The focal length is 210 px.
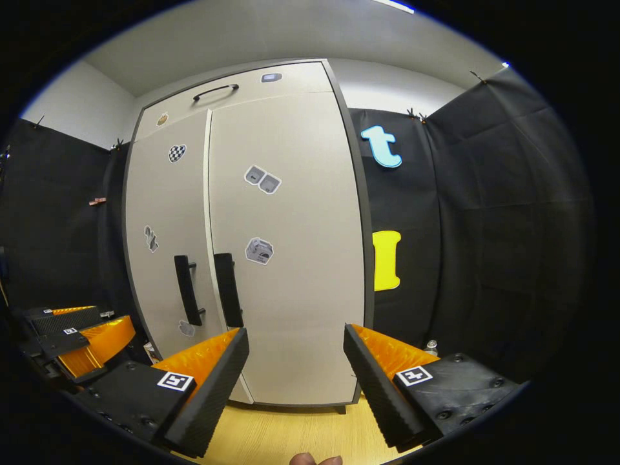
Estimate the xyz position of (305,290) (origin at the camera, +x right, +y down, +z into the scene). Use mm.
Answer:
(-6, 112, 337)

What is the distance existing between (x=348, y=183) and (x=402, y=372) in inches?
12.36

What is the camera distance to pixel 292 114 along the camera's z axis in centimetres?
33.1

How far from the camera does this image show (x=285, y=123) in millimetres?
332

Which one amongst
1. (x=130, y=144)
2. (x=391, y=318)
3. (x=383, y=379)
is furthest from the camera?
(x=391, y=318)

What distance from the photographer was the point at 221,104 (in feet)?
1.09

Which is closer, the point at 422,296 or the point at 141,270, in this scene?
the point at 141,270

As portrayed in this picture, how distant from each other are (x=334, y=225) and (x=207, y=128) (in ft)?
1.09

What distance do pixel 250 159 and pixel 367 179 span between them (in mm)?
758

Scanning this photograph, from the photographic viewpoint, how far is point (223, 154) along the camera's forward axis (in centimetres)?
33.3

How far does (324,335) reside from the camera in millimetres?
339

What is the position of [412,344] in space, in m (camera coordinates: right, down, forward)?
(0.643, 0.753, 0.967)

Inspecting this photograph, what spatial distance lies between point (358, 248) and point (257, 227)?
0.565 ft

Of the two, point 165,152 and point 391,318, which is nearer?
point 165,152

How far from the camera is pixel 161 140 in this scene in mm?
330

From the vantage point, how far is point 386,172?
0.97m

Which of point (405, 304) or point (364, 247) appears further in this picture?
point (405, 304)

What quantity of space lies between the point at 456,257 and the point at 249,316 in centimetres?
100.9

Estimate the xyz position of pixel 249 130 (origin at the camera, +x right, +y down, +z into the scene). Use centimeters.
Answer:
(-10.8, -22.0, 33.2)

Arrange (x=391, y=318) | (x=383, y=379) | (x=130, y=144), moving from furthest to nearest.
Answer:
1. (x=391, y=318)
2. (x=130, y=144)
3. (x=383, y=379)

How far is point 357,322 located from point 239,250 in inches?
10.18

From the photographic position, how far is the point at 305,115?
33.1 cm

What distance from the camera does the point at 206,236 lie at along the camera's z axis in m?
0.33
